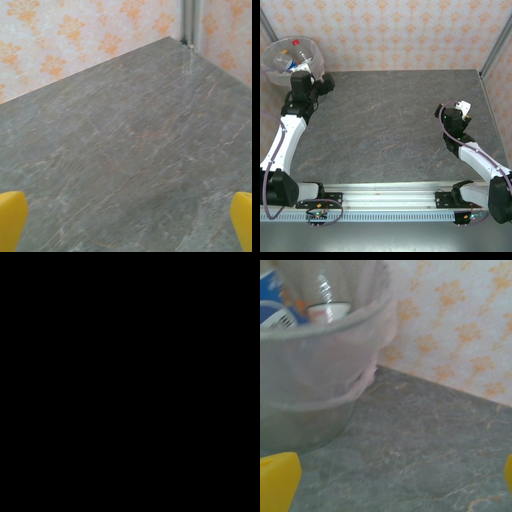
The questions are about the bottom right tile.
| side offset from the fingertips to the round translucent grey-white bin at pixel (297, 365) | left by 86 millimetres |
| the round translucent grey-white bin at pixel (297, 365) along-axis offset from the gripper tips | 88 millimetres |
